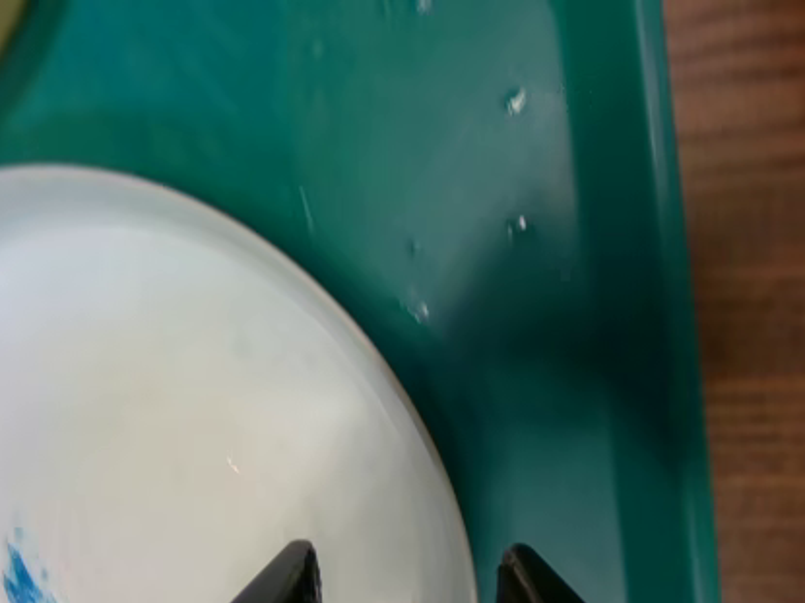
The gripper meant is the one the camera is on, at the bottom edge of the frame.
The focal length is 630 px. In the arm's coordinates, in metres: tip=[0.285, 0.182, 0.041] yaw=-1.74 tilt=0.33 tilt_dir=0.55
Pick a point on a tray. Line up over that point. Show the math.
Tray: at (431, 136)
Spot straight below the gripper: (452, 469)
Error right in the picture ≈ -0.006 m
Error up in the picture ≈ 0.071 m
Picture right, in the arm's axes = (cos(yaw), sin(yaw)) = (cos(-1.74), sin(-1.74)) = (-0.168, -0.986)
Picture up, in the arm's axes = (-sin(yaw), cos(yaw)) = (0.986, -0.168)
Move = error right * picture right + error up * picture up = -0.006 * (-0.168, -0.986) + 0.071 * (0.986, -0.168) = (0.071, -0.006) m
New position = tip + move = (0.285, 0.182) + (0.071, -0.006) = (0.356, 0.176) m
Length of the move = sqrt(0.071^2 + (-0.006)^2) = 0.071 m
Lined up before moving (within 0.02 m)? 0.071 >= 0.02, so no
